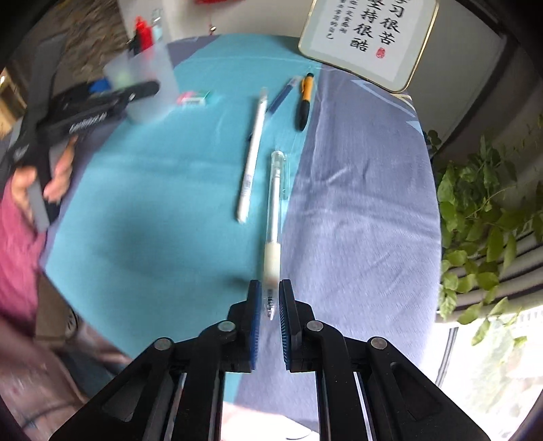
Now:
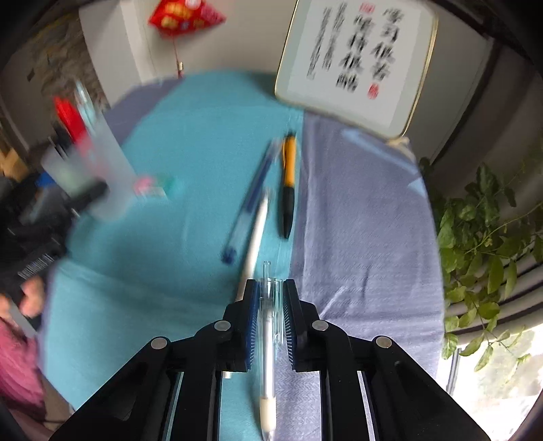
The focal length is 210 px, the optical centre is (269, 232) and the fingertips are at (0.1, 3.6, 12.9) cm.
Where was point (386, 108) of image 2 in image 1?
[390, 67]
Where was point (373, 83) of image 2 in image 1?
[381, 47]
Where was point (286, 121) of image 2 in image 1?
[307, 68]
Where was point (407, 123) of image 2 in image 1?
[407, 82]
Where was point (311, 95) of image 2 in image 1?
[329, 53]
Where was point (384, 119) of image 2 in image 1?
[388, 75]
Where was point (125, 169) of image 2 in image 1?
[172, 84]
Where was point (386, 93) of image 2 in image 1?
[391, 55]
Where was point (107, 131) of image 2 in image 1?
[165, 51]
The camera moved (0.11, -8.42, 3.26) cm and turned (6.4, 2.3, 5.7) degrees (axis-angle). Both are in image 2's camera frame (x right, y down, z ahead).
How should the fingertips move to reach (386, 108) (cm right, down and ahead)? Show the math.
Same point in image 1: (390, 67)
Lens distortion: too large to triangulate
Depth ~ 20.3 cm
Right of the camera ~ 14.9 cm
Down from the camera ~ -15.9 cm
Offset = (right, down, depth) - fingertips = (14.9, -15.9, 20.3) - (0.1, 3.6, 12.9) = (14.8, -19.5, 7.4) cm
Is that point where the fingertips would close? no
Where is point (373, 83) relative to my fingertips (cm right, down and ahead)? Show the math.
Same point in image 1: (381, 47)
Lens distortion: too large to triangulate
Depth ~ 19.2 cm
Right of the camera ~ 13.2 cm
Down from the camera ~ -18.8 cm
Offset = (right, down, depth) - fingertips = (13.2, -18.8, 19.2) - (0.1, 3.6, 12.9) = (13.1, -22.4, 6.3) cm
Is that point where the fingertips would close? no
